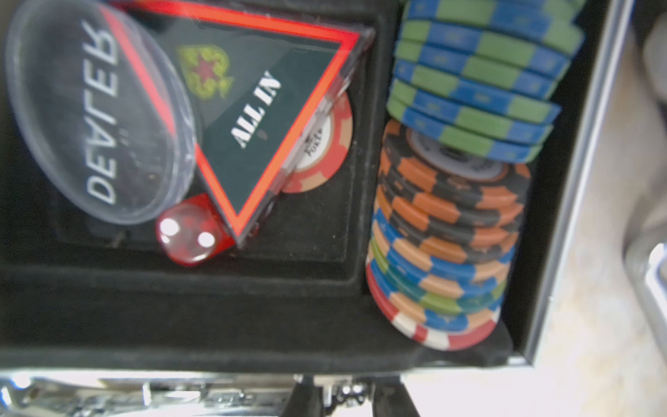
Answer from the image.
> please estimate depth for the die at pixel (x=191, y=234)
7.7 cm
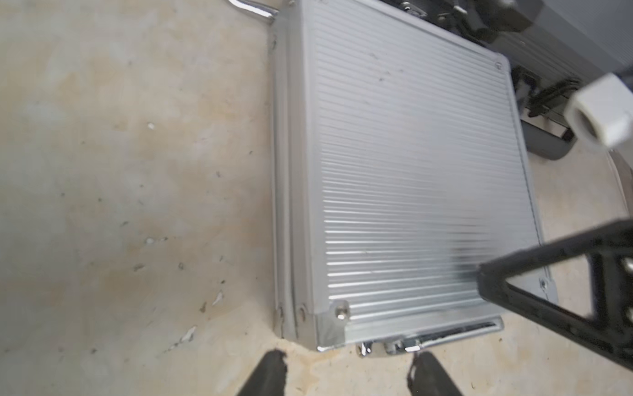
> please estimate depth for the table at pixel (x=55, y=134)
16.2 cm
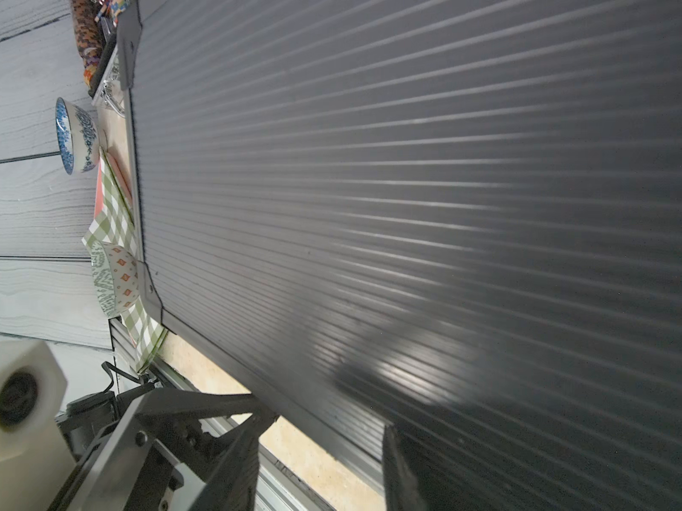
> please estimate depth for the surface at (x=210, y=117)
12.3 cm
